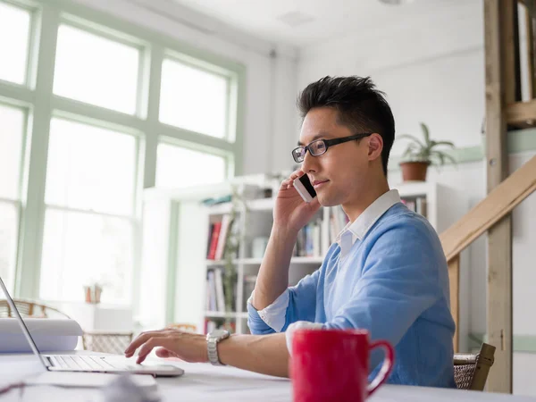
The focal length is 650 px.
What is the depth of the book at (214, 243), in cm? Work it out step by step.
Edges: (217, 221), (209, 259)
Physical size ≈ 33.8 cm
Size in pixels = √((217 - 209)² + (259 - 221)²) = 39 px
Depth = focal length × physical size / size in pixels = 650 × 33.8 / 39 = 563.3 cm
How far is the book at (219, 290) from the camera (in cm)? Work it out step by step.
Edges: (217, 268), (222, 312)
Physical size ≈ 37.7 cm
Size in pixels = √((222 - 217)² + (312 - 268)²) = 44 px
Depth = focal length × physical size / size in pixels = 650 × 37.7 / 44 = 556.9 cm
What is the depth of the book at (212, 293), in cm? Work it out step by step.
Edges: (209, 270), (212, 311)
Physical size ≈ 35.7 cm
Size in pixels = √((212 - 209)² + (311 - 270)²) = 41 px
Depth = focal length × physical size / size in pixels = 650 × 35.7 / 41 = 566.0 cm
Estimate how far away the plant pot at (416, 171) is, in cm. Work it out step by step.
Edges: (399, 165), (429, 165)
Physical size ≈ 21.5 cm
Size in pixels = 429 - 399 = 30 px
Depth = focal length × physical size / size in pixels = 650 × 21.5 / 30 = 465.8 cm
